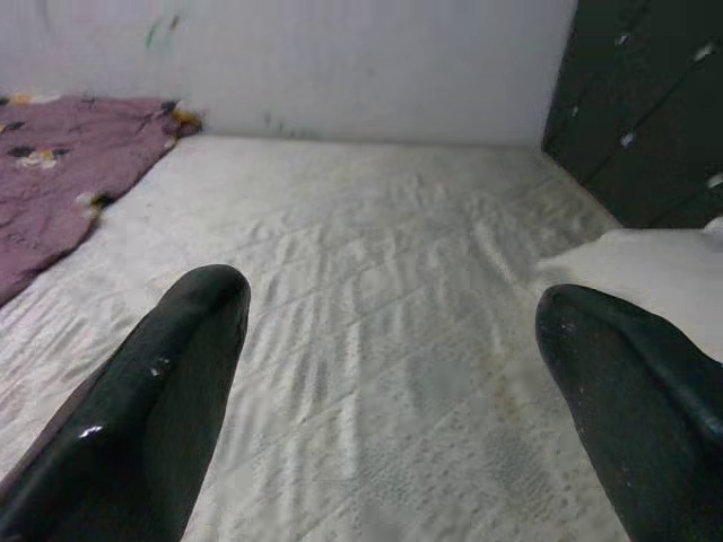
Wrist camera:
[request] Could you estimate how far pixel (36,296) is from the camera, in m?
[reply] 0.694 m
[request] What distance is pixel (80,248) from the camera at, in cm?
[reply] 81.1 cm
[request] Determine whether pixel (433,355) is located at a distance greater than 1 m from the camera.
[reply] No
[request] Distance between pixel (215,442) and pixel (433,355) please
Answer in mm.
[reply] 561 mm
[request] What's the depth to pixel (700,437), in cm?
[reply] 5.8 cm
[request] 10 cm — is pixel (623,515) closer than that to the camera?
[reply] Yes
